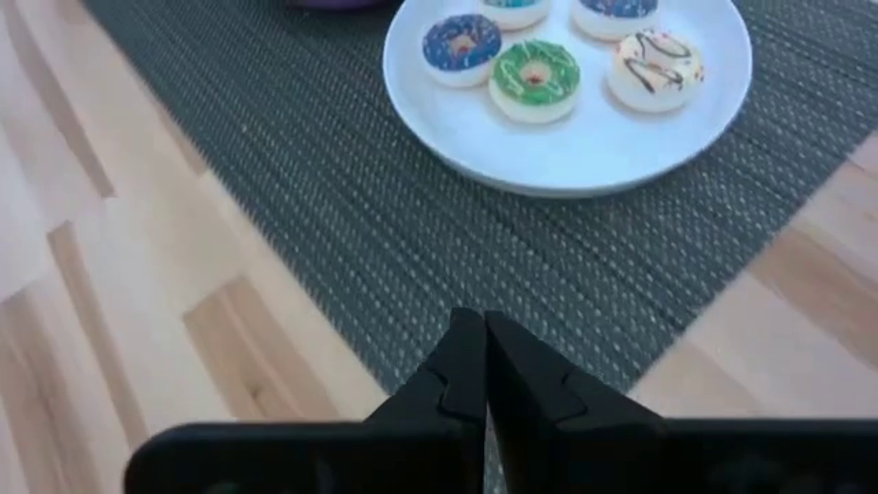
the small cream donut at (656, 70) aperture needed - 5 centimeters
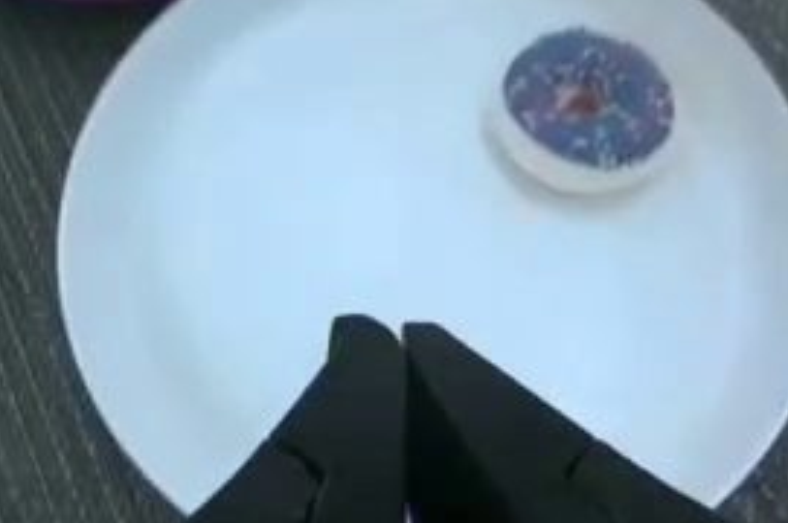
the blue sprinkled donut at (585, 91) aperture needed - 5 centimeters
